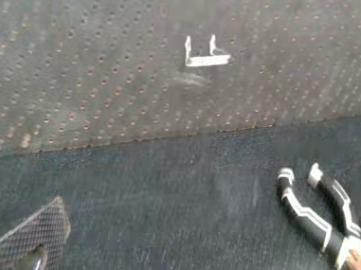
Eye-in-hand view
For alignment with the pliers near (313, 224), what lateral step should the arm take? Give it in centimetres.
Right by 8.1 cm.
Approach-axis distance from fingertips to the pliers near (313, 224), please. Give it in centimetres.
11.9 cm.
